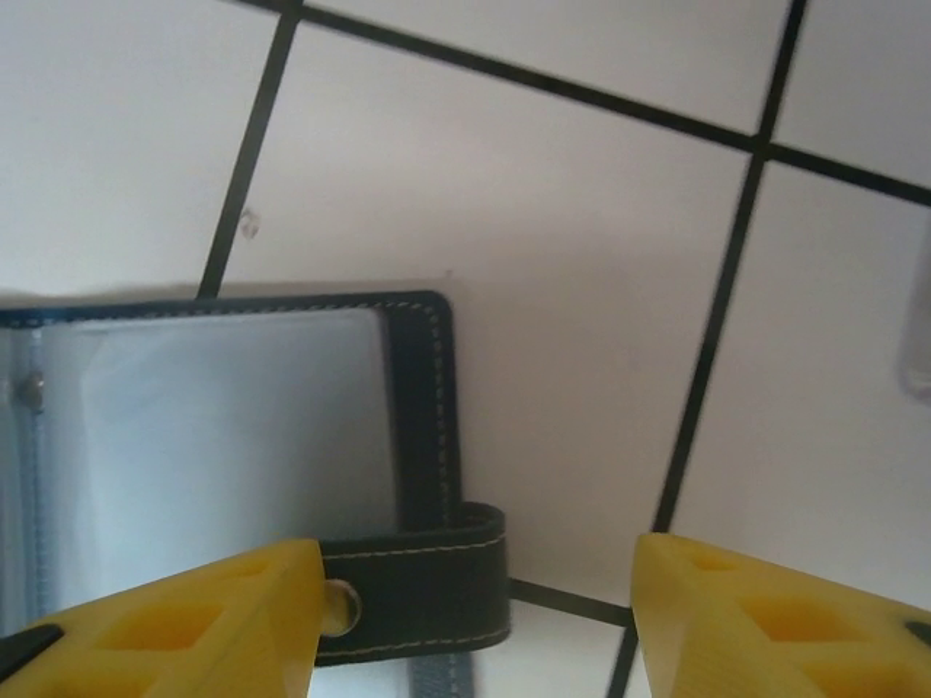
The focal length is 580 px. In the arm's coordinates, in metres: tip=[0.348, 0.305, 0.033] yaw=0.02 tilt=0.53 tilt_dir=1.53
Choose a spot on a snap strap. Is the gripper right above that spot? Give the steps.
Snap strap: pixel (422, 589)
Where the gripper would land: (475, 554)
Offset right in the image: about -0.010 m
Offset up in the image: about -0.006 m
Image right, in the arm's axes = (cos(yaw), sin(yaw)) = (cos(0.02), sin(0.02)) = (1.000, 0.020)
Image up, in the arm's axes = (-sin(yaw), cos(yaw)) = (-0.020, 1.000)
Move = offset right * image right + offset up * image up = -0.010 * (1.000, 0.020) + (-0.006) * (-0.020, 1.000) = (-0.010, -0.006) m
Target = tip + move = (0.348, 0.305) + (-0.010, -0.006) = (0.338, 0.299) m
Length of the move = sqrt((-0.010)^2 + (-0.006)^2) = 0.012 m
Lined up (within 0.02 m)? 0.012 < 0.02, so yes
